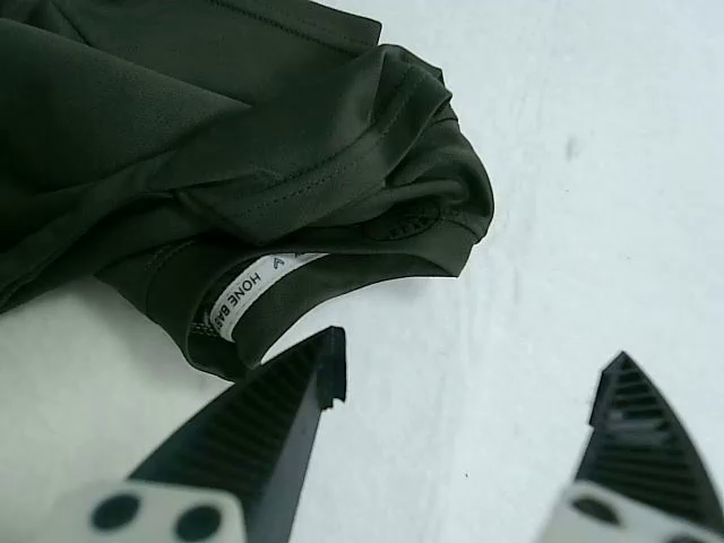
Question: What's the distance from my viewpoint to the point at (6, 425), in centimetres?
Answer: 18.0 cm, roughly.

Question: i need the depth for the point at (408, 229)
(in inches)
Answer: It's roughly 7.7 in from the lens.

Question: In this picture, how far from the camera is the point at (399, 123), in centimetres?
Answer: Estimated at 18.2 cm.

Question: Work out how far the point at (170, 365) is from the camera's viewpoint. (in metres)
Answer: 0.195 m.

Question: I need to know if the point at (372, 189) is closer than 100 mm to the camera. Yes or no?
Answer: No.

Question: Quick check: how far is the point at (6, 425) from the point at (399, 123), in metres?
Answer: That's roughly 0.176 m.

